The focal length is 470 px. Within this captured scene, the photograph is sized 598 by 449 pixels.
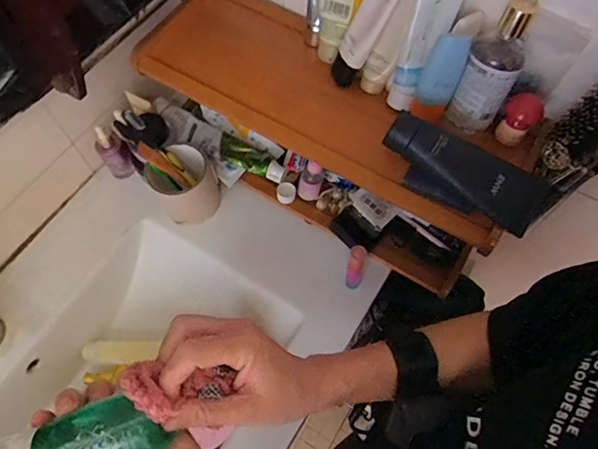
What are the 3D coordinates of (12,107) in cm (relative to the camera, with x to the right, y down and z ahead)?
(-32.6, -13.3, 53.2)

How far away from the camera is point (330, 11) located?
1.796 feet

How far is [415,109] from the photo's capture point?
21.17 inches

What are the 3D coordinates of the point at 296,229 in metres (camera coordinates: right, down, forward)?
(-0.004, 0.007, 0.674)

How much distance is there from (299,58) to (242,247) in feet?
0.89

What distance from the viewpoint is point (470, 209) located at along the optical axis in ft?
1.61

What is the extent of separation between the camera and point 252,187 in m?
0.69

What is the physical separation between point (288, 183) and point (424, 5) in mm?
294

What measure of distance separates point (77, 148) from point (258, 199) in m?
0.27

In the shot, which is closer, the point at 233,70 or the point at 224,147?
the point at 233,70

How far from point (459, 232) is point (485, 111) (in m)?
0.14

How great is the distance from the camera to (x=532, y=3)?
17.79 inches

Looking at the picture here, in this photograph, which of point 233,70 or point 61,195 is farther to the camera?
point 61,195

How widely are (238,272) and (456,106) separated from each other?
1.186ft

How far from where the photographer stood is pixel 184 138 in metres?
0.70

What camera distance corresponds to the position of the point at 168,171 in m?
0.64

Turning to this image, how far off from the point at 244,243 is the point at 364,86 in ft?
0.91

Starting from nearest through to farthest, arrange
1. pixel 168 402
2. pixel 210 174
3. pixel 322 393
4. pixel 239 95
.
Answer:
1. pixel 168 402
2. pixel 322 393
3. pixel 239 95
4. pixel 210 174

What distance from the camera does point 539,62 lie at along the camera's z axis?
492 mm

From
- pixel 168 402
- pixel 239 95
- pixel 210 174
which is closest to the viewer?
pixel 168 402

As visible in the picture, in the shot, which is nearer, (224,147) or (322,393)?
(322,393)

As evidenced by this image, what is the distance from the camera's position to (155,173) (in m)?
0.64

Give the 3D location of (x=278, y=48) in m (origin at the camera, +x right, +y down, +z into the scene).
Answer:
(-0.027, -0.227, 0.602)
